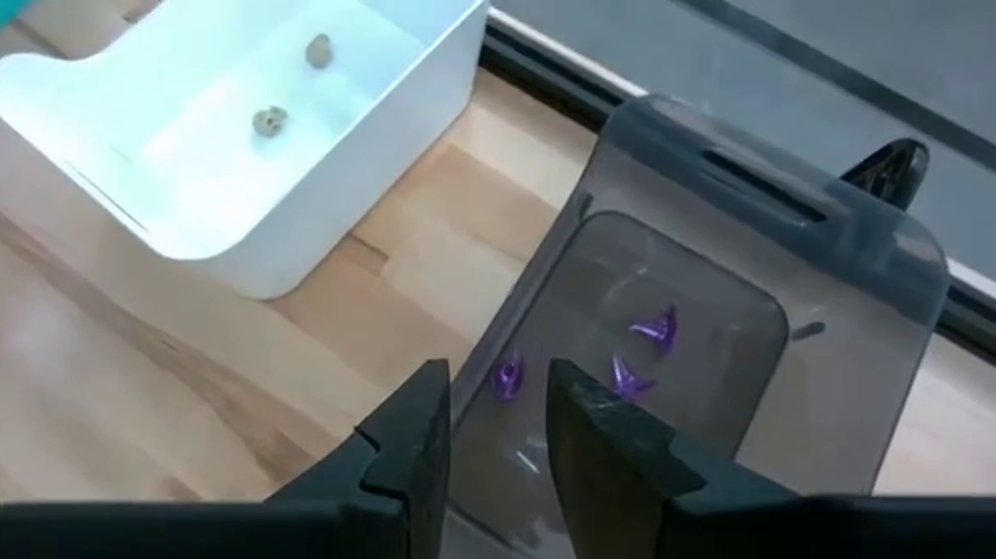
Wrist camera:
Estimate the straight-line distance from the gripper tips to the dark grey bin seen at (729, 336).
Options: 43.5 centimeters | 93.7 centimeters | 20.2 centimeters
20.2 centimeters
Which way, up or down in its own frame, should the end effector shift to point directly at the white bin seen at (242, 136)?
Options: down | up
up
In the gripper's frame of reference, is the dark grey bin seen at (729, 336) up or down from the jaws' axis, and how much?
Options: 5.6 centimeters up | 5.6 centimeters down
5.6 centimeters down
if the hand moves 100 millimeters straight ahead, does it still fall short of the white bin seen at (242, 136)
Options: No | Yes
Yes
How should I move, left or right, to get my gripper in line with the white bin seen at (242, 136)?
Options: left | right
left
